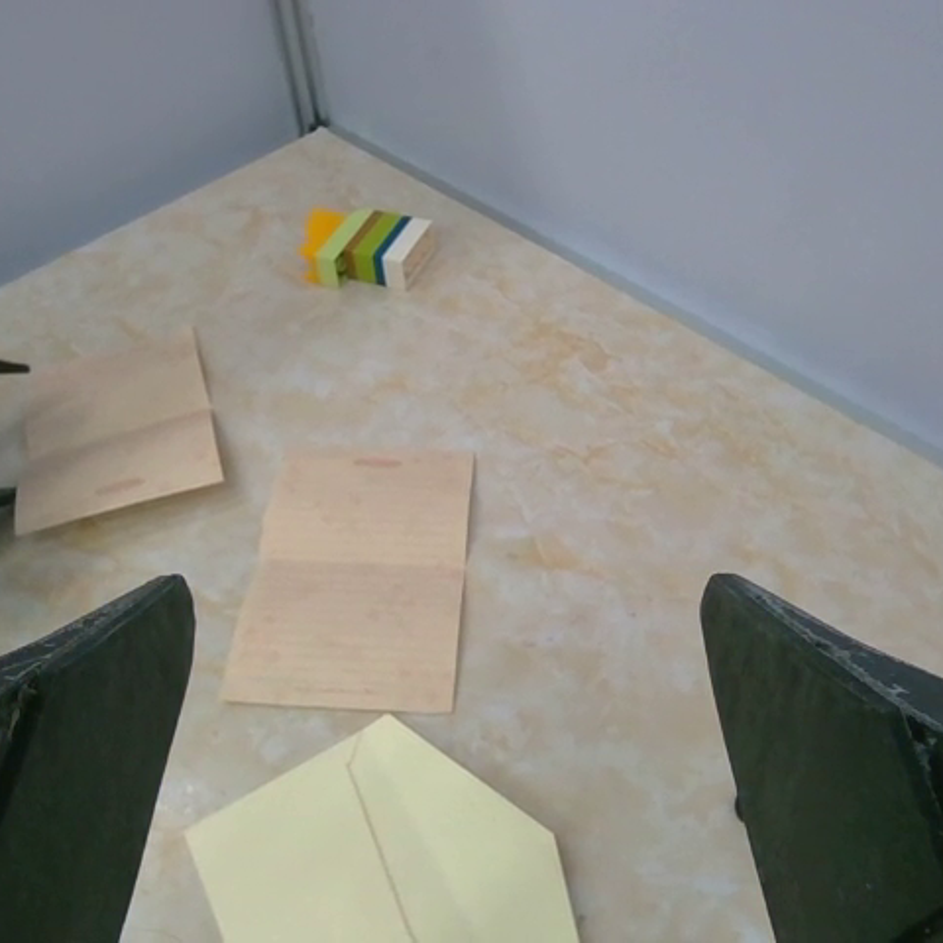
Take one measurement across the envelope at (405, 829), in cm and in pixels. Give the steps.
Physical span ≈ 19.4 cm
Edge pixels: (189, 829), (547, 829)
Span in pixels = 547 - 189 = 358 px
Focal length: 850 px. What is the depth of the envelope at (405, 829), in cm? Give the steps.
Distance from the camera = focal length × physical span / span in pixels = 850 × 19.4 / 358 = 46.1 cm
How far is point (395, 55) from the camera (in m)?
0.829
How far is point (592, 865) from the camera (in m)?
0.440
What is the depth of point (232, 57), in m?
0.888
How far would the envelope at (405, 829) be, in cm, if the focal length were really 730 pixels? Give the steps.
Distance from the camera = focal length × physical span / span in pixels = 730 × 19.4 / 358 = 39.6 cm
